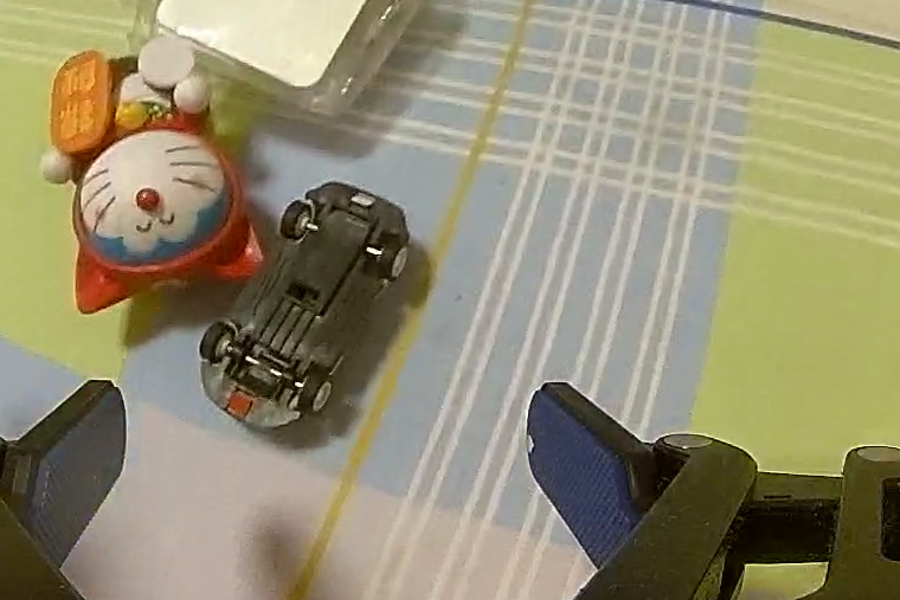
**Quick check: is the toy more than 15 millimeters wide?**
yes

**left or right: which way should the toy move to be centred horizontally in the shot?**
right

